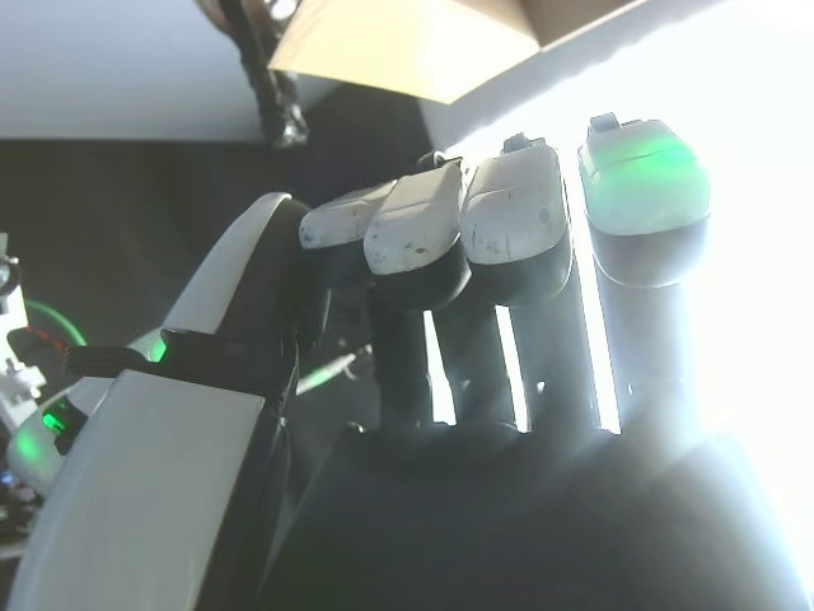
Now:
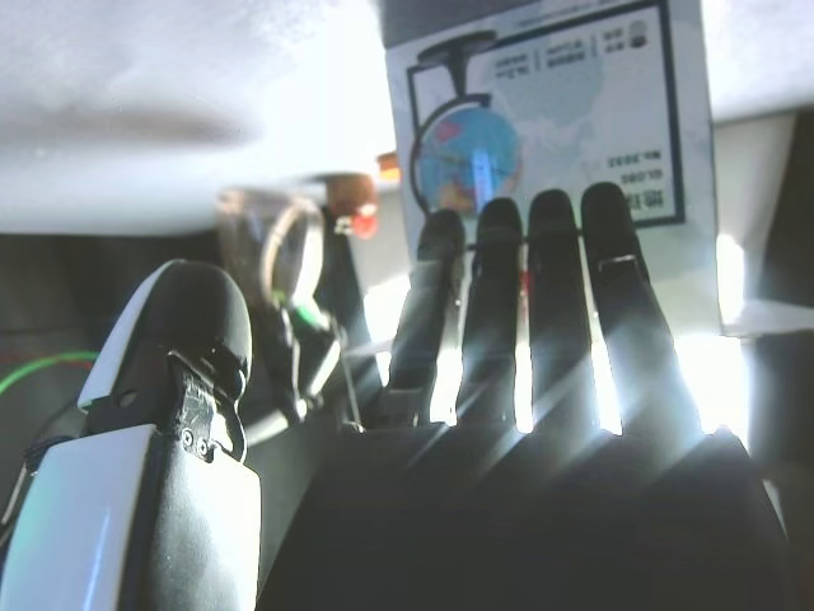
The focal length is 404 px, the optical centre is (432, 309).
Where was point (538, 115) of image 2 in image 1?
out of view
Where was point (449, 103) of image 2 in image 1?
out of view
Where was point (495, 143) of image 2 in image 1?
out of view
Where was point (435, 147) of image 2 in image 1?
out of view
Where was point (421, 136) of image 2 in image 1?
out of view
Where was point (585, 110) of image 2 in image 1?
out of view
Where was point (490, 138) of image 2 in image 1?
out of view
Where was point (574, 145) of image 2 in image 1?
out of view
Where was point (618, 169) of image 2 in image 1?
out of view
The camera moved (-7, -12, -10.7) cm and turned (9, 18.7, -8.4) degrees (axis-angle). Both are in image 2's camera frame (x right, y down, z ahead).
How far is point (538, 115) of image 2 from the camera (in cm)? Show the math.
In image 1: out of view, so can't triangulate
Estimated depth ≈ 20.3 cm
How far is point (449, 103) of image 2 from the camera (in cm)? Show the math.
In image 1: out of view, so can't triangulate
Estimated depth ≈ 21.8 cm
